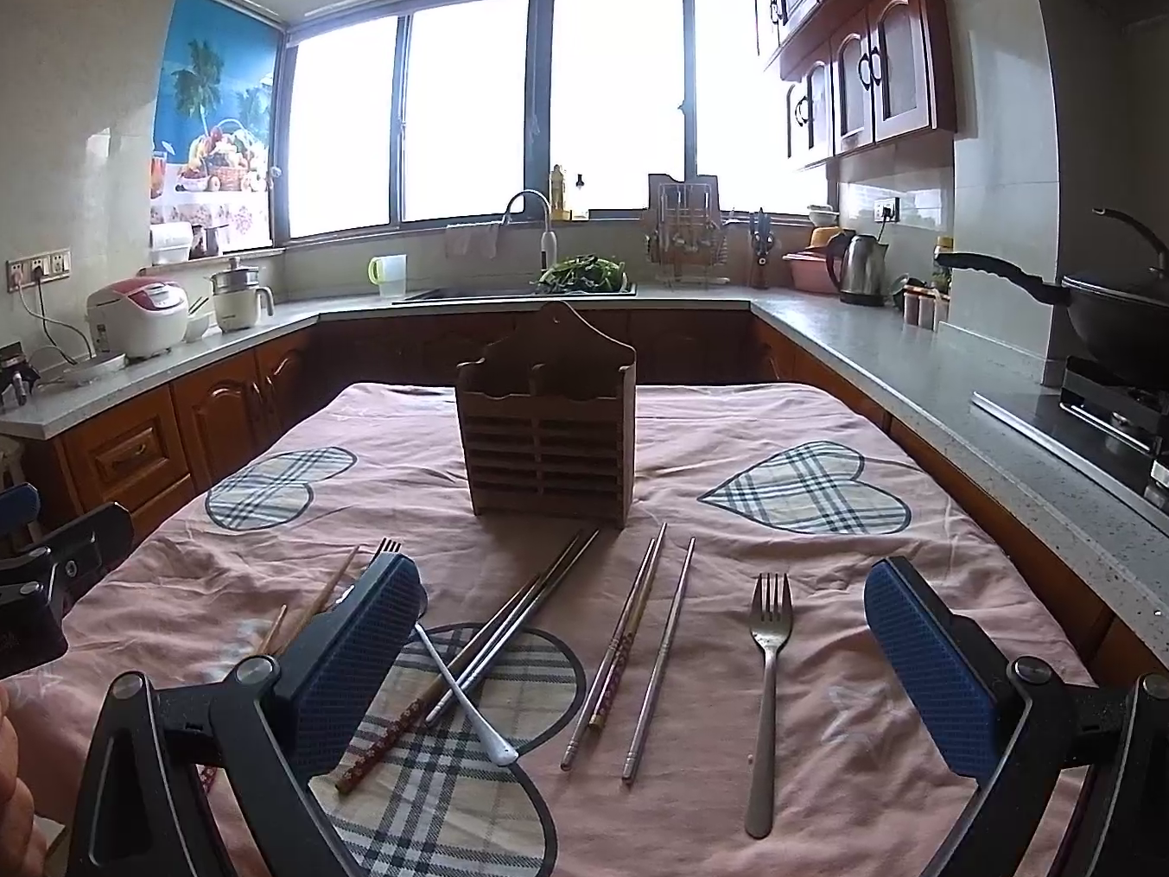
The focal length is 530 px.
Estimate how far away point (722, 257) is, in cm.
187.6
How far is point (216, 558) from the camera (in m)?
0.338
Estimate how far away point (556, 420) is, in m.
0.428
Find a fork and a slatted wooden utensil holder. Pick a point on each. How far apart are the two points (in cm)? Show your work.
Fork: at (770, 615), depth ≈ 32.5 cm
Slatted wooden utensil holder: at (544, 408), depth ≈ 42.6 cm
Gap in the image plane ≈ 21.2 cm
Depth gap = 42.6 - 32.5 = 10.1 cm
Total distance = sqrt(gap in the image plane^2 + depth gap^2) = sqrt(21.2^2 + 10.1^2) = 23.5 cm
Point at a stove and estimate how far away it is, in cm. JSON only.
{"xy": [1087, 428], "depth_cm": 47.1}
